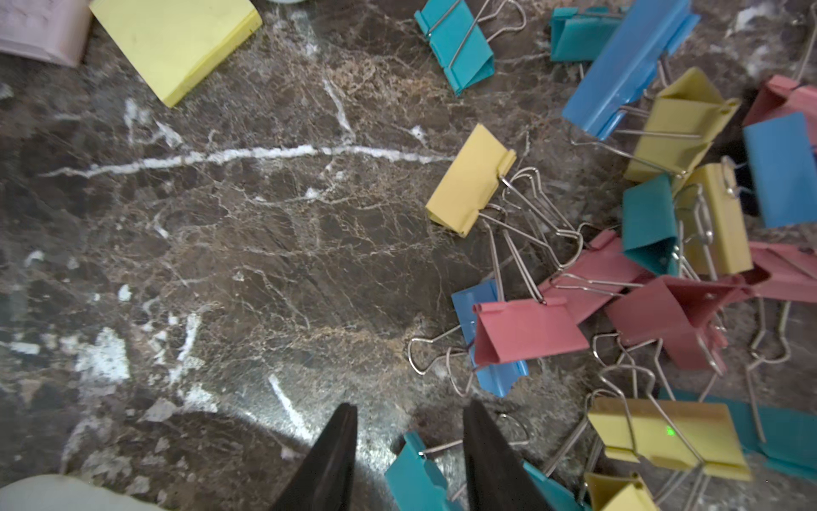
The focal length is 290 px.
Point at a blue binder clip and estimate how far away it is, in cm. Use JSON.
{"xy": [656, 25], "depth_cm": 11.2}
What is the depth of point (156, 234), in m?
0.173
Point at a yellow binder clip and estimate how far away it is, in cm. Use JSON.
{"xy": [690, 109], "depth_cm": 11.9}
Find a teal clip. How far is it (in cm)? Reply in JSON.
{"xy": [648, 224], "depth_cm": 13.3}
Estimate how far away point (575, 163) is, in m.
0.166
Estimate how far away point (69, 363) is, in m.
0.171
